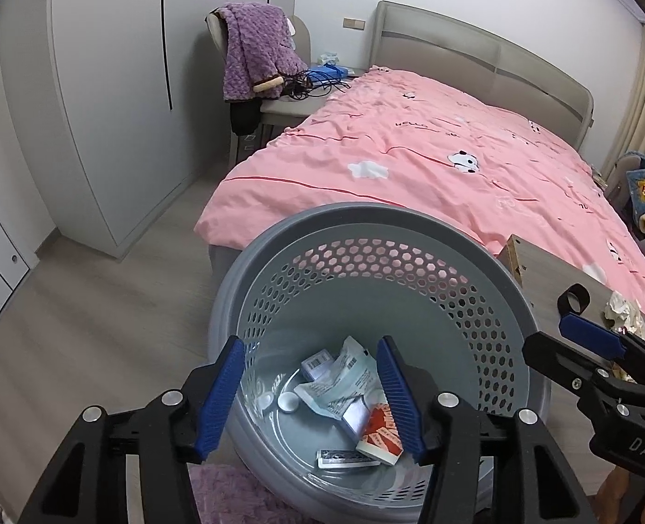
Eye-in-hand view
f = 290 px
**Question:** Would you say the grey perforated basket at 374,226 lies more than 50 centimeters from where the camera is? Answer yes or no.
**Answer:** No

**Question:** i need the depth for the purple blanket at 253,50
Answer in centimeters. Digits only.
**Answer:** 84.8

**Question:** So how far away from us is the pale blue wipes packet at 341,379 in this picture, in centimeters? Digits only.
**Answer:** 33.7

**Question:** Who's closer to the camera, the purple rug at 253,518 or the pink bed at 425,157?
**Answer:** purple rug

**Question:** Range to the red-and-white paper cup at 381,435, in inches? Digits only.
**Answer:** 10.9

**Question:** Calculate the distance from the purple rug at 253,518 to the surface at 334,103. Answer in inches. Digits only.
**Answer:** 44.7

